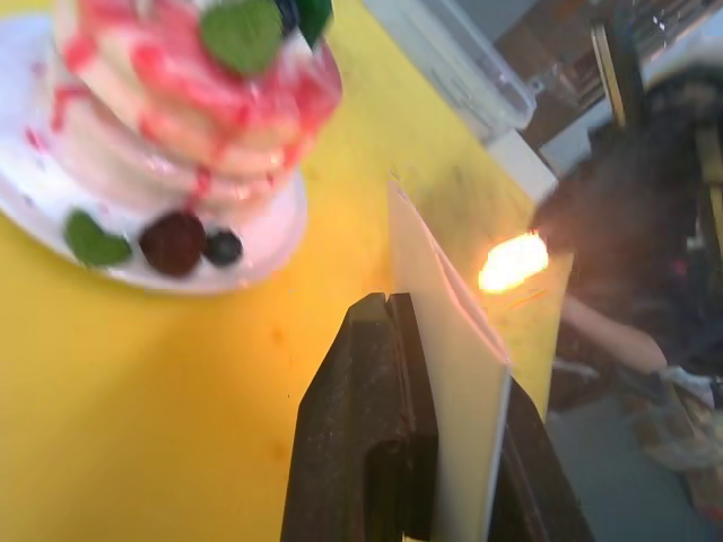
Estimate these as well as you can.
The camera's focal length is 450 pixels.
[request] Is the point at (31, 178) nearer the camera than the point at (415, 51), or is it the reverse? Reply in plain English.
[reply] Weighing the point at (31, 178) against the point at (415, 51) for camera distance, the nearer is the point at (31, 178).
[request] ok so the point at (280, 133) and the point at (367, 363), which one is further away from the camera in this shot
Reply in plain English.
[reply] Of the point at (280, 133) and the point at (367, 363), the camera is farther from the point at (280, 133).
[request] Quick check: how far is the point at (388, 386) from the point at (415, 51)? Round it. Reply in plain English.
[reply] The distance of the point at (388, 386) from the point at (415, 51) is about 49 cm.
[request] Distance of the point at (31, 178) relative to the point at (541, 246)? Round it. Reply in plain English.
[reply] Between the point at (541, 246) and the point at (31, 178), the distance is 14 cm.
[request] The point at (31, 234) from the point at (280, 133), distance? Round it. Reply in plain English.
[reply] The distance of the point at (31, 234) from the point at (280, 133) is about 7 cm.
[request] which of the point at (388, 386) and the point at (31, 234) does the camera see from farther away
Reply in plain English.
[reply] In this photo, of the point at (388, 386) and the point at (31, 234), the more distant one is the point at (31, 234).
